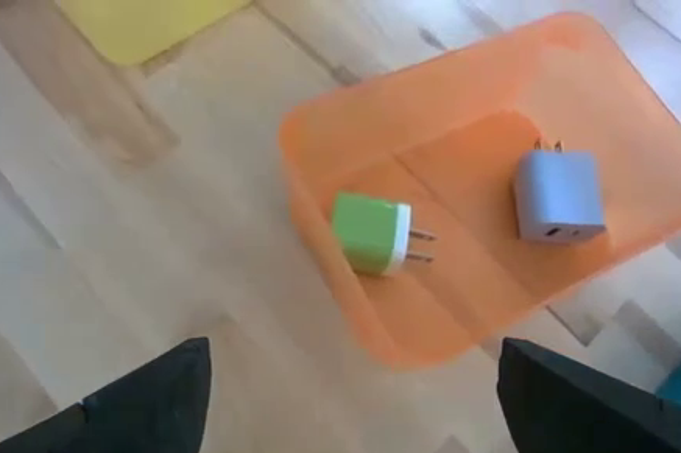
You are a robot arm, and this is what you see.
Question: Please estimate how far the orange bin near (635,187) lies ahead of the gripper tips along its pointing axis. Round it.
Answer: Approximately 21 centimeters

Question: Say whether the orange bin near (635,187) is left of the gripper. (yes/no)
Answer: No

